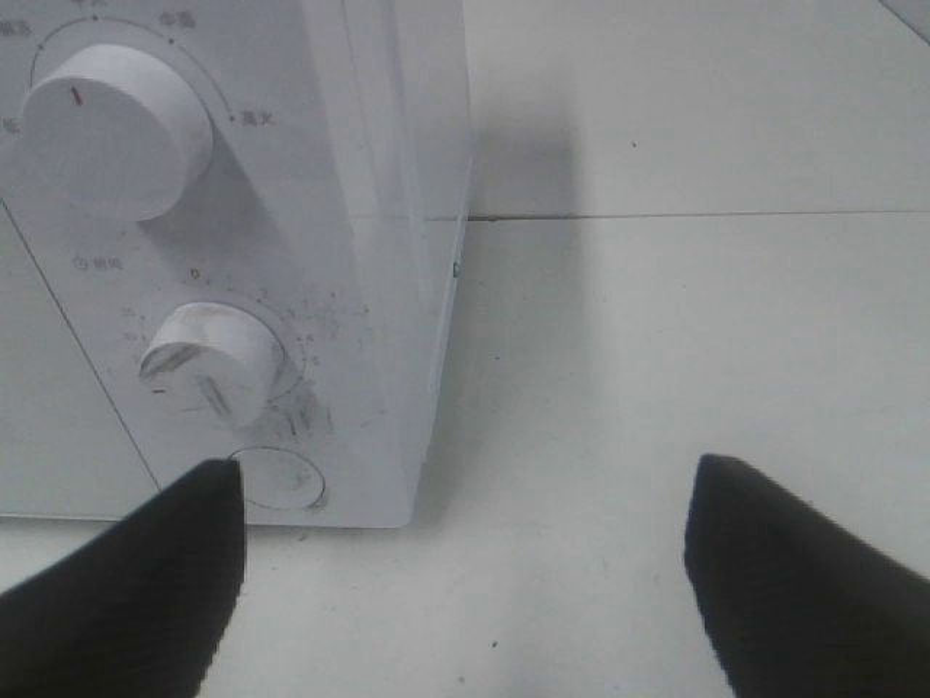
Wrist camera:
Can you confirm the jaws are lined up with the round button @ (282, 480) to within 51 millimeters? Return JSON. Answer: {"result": false}
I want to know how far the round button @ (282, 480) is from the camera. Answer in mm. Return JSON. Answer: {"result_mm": 269}
